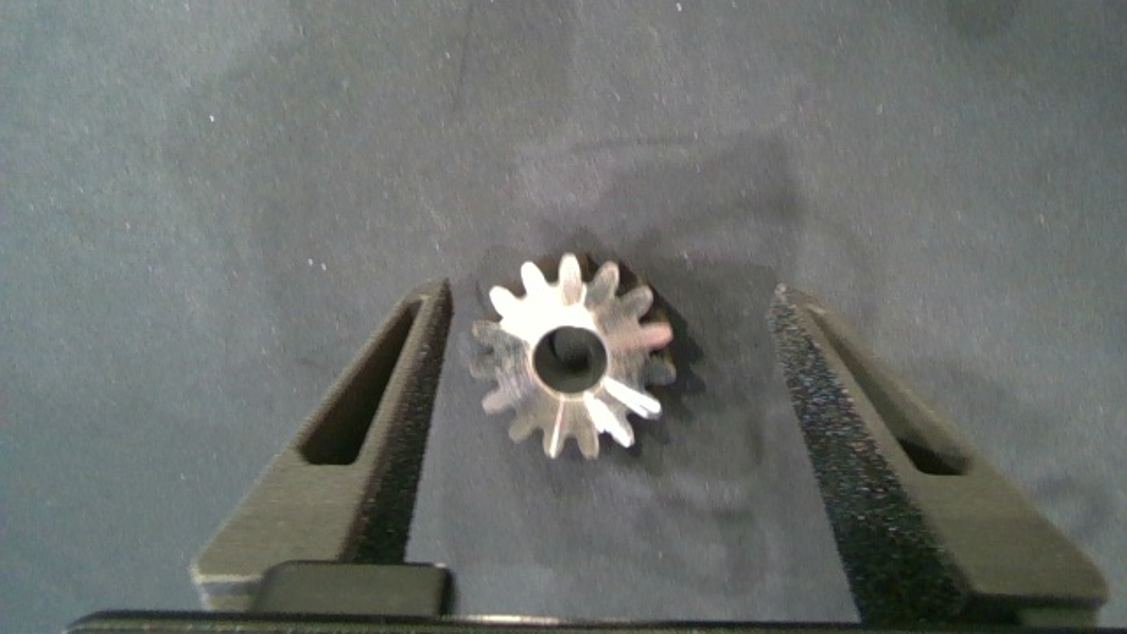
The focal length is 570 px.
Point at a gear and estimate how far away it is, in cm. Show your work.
Position in the image: (569, 361)
Edges: (483, 356), (664, 356)
Apparent size = 664 - 483 = 181 px
True size ≈ 3.8 cm
Depth = focal length · true size / apparent size = 570 · 3.8 / 181 = 12.0 cm
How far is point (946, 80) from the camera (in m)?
0.12
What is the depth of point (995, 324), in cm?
13.1
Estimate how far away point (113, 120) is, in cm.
14.0
